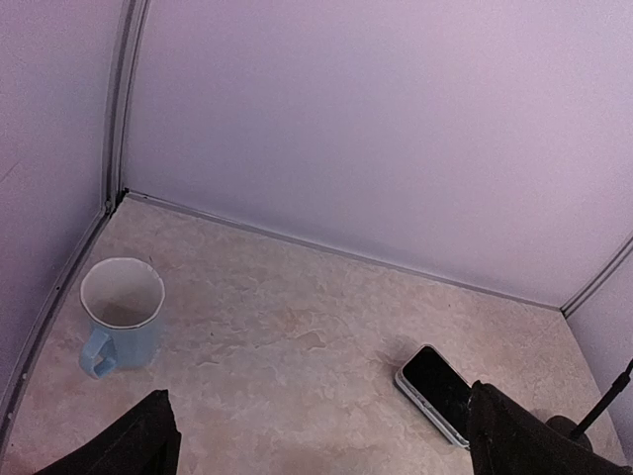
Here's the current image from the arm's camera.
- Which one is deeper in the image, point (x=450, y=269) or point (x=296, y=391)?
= point (x=450, y=269)
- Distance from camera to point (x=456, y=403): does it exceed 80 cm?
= No
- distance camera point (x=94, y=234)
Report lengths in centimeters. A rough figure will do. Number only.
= 48
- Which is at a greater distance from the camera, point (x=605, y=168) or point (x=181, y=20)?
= point (x=605, y=168)
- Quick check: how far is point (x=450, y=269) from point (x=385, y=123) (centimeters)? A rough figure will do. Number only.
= 36
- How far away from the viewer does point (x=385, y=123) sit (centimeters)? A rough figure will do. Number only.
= 50
